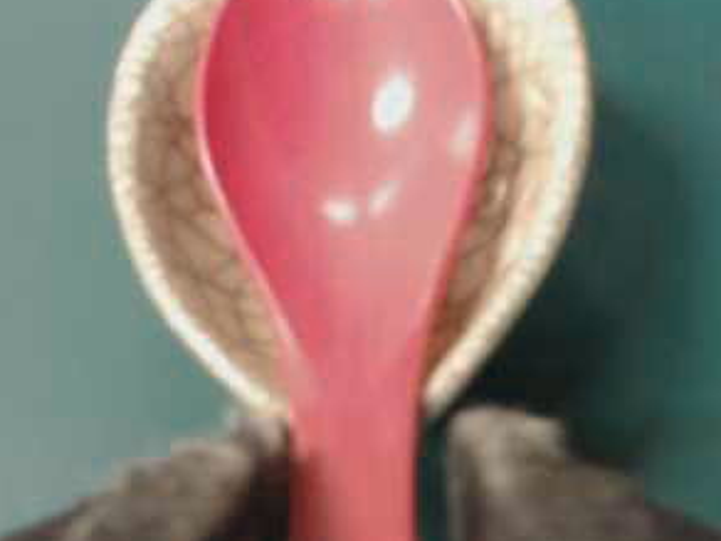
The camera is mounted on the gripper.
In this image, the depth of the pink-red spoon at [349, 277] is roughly 19.4 centimetres.
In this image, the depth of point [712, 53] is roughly 24.4 centimetres.
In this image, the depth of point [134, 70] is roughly 21.3 centimetres.
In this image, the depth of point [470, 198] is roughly 19.8 centimetres.
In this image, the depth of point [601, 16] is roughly 25.3 centimetres.
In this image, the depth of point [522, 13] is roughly 21.4 centimetres.
